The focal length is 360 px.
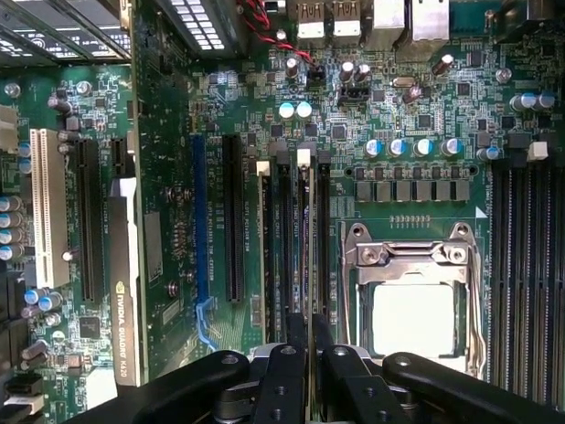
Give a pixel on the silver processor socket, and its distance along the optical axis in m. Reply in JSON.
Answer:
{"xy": [411, 292], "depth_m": 0.192}

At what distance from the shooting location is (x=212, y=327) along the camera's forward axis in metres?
0.205

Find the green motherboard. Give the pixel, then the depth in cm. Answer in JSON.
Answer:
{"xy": [417, 127], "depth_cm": 19.4}

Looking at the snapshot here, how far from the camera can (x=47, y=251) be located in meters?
0.190

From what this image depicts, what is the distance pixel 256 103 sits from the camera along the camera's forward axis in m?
0.198

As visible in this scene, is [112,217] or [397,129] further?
[397,129]

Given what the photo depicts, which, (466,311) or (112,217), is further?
(466,311)

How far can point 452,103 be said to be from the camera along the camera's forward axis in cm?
19.3

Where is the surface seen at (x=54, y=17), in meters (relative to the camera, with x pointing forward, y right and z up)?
(0.152, -0.097, 0.083)

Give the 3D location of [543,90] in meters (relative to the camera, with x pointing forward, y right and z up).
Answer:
(0.192, 0.140, 0.065)

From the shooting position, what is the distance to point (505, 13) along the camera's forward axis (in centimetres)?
18.1

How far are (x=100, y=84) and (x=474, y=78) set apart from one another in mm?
206

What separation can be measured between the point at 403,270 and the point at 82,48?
20.4 centimetres

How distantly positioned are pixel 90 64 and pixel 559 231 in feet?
0.893

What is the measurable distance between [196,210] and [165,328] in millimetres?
72

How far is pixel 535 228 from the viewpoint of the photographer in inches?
7.52

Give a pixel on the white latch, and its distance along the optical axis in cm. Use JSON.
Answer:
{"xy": [304, 154], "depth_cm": 17.9}

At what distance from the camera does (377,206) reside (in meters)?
0.197

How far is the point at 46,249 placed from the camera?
190 mm

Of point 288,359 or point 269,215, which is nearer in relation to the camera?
point 288,359
